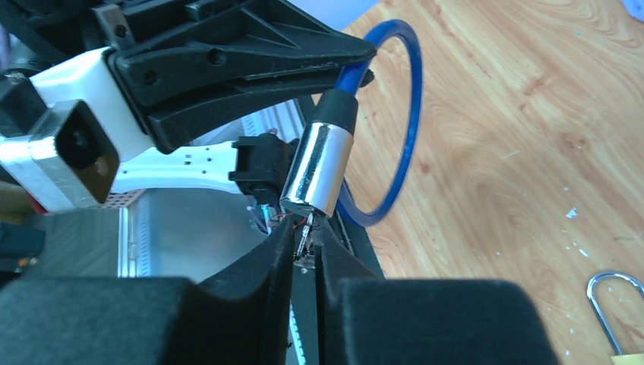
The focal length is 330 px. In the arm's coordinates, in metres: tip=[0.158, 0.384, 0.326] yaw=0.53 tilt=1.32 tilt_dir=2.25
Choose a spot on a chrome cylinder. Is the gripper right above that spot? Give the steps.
Chrome cylinder: at (318, 167)
Going straight down, the gripper lands at: (305, 223)
Offset right in the picture ≈ 0.013 m
Offset up in the picture ≈ 0.020 m
Picture right, in the arm's axes = (cos(yaw), sin(yaw)) = (cos(0.53), sin(0.53)) = (0.863, 0.506)
Picture up, in the arm's axes = (-sin(yaw), cos(yaw)) = (-0.506, 0.863)
Move = offset right × picture right + offset up × picture up = 0.013 × (0.863, 0.506) + 0.020 × (-0.506, 0.863) = (0.001, 0.024) m
Goal = tip + move = (0.158, 0.384) + (0.001, 0.024) = (0.159, 0.408) m
Length of the move = √(0.001² + 0.024²) = 0.024 m
Lined up (within 0.02 m)? 0.024 ≥ 0.02, so no
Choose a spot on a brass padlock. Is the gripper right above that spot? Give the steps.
Brass padlock: at (604, 275)
Going straight down, the gripper lands at: (305, 223)
Offset right in the picture ≈ 0.152 m
Offset up in the picture ≈ 0.002 m
Picture right, in the arm's axes = (cos(yaw), sin(yaw)) = (cos(0.53), sin(0.53)) = (0.863, 0.506)
Picture up, in the arm's axes = (-sin(yaw), cos(yaw)) = (-0.506, 0.863)
Move = offset right × picture right + offset up × picture up = 0.152 × (0.863, 0.506) + 0.002 × (-0.506, 0.863) = (0.130, 0.079) m
Goal = tip + move = (0.158, 0.384) + (0.130, 0.079) = (0.288, 0.463) m
Length of the move = √(0.130² + 0.079²) = 0.152 m
Lined up (within 0.02 m)? 0.152 ≥ 0.02, so no
